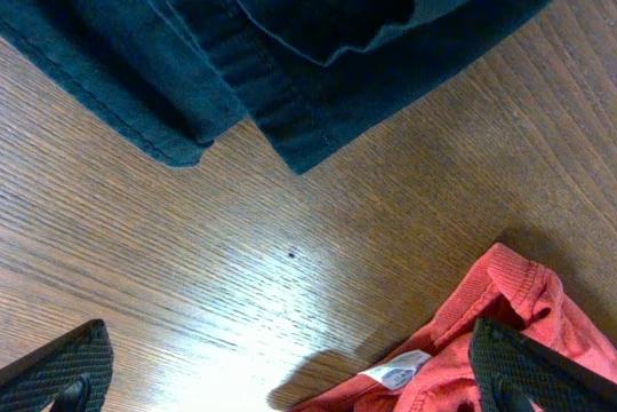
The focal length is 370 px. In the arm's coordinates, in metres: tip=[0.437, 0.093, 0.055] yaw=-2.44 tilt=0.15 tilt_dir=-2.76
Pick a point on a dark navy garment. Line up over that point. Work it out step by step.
Dark navy garment: at (176, 66)
Going straight down, the gripper lands at: (268, 214)
Gap right in the picture ≈ -0.024 m
Gap up in the picture ≈ 0.062 m
Picture right, in the arm's axes = (cos(yaw), sin(yaw)) = (cos(-2.44), sin(-2.44)) = (-0.764, -0.645)
Picture up, in the arm's axes = (-sin(yaw), cos(yaw)) = (0.645, -0.764)
Move = gap right * picture right + gap up * picture up = -0.024 * (-0.764, -0.645) + 0.062 * (0.645, -0.764) = (0.058, -0.032) m
New position = tip + move = (0.437, 0.093) + (0.058, -0.032) = (0.495, 0.061) m
Distance to move = sqrt(0.058^2 + (-0.032)^2) = 0.066 m
Lined up before moving (within 0.02 m)? 0.066 >= 0.02, so no
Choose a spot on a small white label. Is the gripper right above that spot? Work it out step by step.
Small white label: at (392, 373)
Going straight down, the gripper lands at: (268, 214)
Gap right in the picture ≈ 0.065 m
Gap up in the picture ≈ -0.102 m
Picture right, in the arm's axes = (cos(yaw), sin(yaw)) = (cos(-2.44), sin(-2.44)) = (-0.764, -0.645)
Picture up, in the arm's axes = (-sin(yaw), cos(yaw)) = (0.645, -0.764)
Move = gap right * picture right + gap up * picture up = 0.065 * (-0.764, -0.645) + (-0.102) * (0.645, -0.764) = (-0.115, 0.036) m
New position = tip + move = (0.437, 0.093) + (-0.115, 0.036) = (0.322, 0.129) m
Distance to move = sqrt((-0.115)^2 + 0.036^2) = 0.121 m
Lined up (within 0.02 m)? 0.121 >= 0.02, so no
